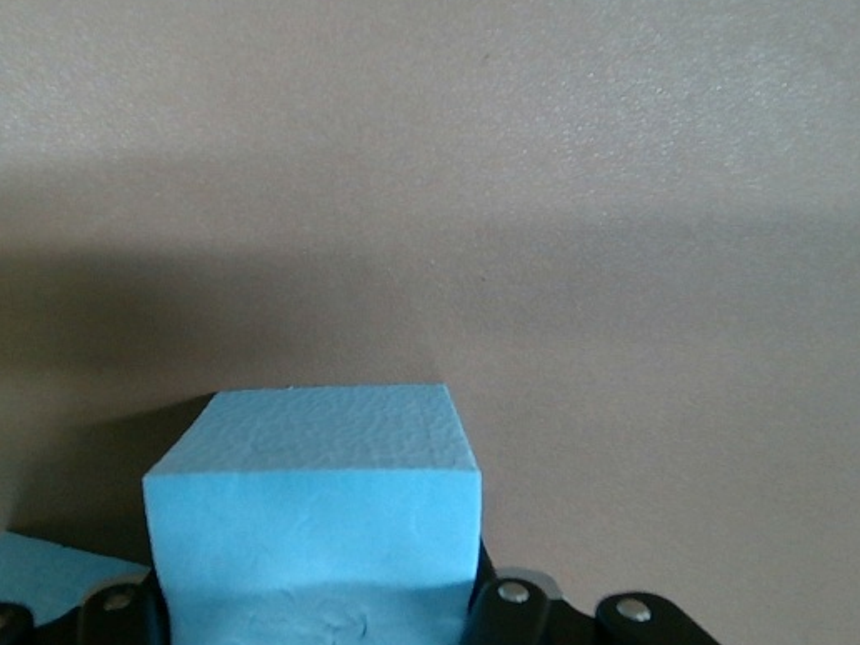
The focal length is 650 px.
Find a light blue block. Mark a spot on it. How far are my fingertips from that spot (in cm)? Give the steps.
Where the fingertips would meet: pixel (331, 532), depth ≈ 16.4 cm
Light blue block: pixel (315, 512), depth ≈ 10.6 cm
Ahead = object depth - fingertip depth = 10.6 - 16.4 = -5.8 cm
Right of the fingertips ≈ 0.1 cm
Down from the fingertips ≈ -2.4 cm
Straight-line distance = √(ahead² + right² + down²) = √((-5.8)² + 0.1² + (-2.4)²) = 6.3 cm
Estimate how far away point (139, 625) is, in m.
0.10
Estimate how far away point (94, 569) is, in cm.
16.6
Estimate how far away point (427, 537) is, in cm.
10.8
